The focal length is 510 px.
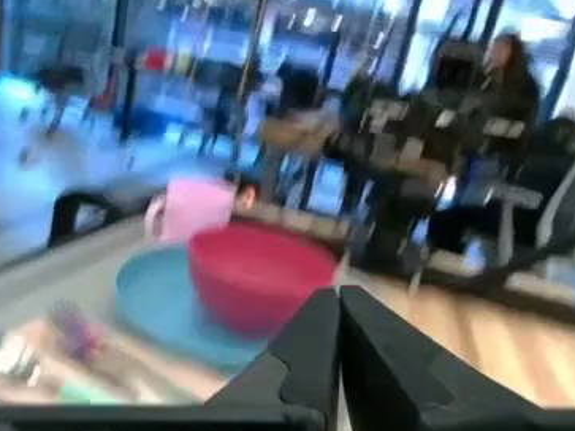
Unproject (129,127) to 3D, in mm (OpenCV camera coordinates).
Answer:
(-1448, -804, 4719)

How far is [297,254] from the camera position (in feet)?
1.852

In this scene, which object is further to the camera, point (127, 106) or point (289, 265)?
point (127, 106)

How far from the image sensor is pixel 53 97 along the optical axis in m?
4.846

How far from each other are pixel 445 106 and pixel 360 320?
0.556 metres

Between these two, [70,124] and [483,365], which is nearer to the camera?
[483,365]

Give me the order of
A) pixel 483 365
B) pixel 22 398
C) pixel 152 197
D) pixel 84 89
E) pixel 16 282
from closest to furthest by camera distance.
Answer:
pixel 22 398
pixel 16 282
pixel 483 365
pixel 152 197
pixel 84 89

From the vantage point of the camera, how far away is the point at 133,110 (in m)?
4.674

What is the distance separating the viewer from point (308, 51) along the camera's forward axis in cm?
405.4

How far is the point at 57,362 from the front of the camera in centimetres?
41.7

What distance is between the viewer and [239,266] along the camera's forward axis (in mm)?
564

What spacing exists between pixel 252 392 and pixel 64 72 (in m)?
5.309

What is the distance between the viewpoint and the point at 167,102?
4562 mm

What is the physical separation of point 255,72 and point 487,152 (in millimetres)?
3830

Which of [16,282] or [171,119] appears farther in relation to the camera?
[171,119]

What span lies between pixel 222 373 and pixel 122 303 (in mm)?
120

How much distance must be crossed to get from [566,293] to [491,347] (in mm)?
280

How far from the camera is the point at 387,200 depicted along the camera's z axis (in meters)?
0.761

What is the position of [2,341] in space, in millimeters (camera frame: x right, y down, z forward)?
(-228, 101, 411)

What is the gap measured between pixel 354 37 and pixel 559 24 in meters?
1.436

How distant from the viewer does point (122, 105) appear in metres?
4.685

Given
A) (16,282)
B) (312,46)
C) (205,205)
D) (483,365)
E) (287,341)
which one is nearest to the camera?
(287,341)

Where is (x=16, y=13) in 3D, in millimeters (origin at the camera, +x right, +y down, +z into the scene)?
(-2493, -1859, 4742)
